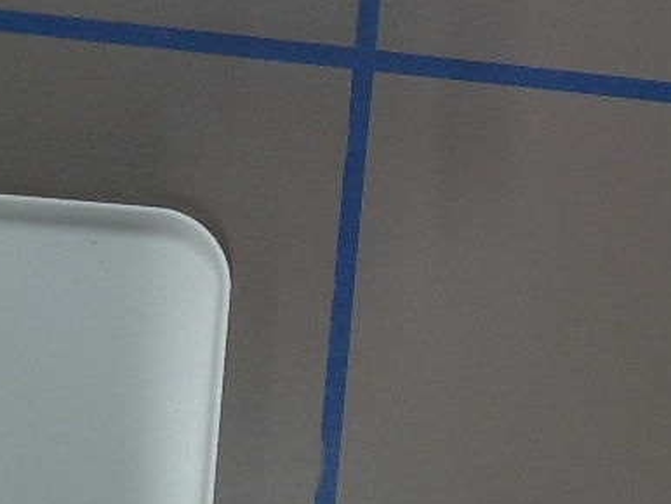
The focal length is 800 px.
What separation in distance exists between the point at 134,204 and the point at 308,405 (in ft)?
0.41

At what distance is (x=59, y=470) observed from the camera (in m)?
0.37

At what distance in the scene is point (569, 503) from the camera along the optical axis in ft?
1.29

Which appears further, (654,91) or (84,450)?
(654,91)

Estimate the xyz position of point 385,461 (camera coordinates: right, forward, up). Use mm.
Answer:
(24, 385, -102)

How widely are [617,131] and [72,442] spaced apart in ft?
0.99

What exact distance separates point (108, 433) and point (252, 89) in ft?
0.57

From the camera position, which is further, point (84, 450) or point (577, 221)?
point (577, 221)

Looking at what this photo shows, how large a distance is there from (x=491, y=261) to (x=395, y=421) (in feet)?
0.30

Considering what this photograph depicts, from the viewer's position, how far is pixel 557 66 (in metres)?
0.40

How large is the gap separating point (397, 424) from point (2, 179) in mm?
218

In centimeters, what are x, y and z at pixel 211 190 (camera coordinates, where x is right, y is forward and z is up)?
(-5.9, 37.9, 2.9)

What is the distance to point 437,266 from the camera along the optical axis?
38.9 cm

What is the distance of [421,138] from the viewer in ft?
1.28

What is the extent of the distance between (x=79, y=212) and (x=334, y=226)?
0.388ft

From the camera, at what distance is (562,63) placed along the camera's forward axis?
0.40 metres

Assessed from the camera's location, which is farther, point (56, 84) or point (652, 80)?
point (652, 80)

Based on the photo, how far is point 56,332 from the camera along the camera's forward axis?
0.37 meters

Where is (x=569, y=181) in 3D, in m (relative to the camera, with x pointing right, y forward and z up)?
(0.115, 0.396, 0.034)

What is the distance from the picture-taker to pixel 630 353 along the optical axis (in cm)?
39.7

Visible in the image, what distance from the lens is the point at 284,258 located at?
0.38 m
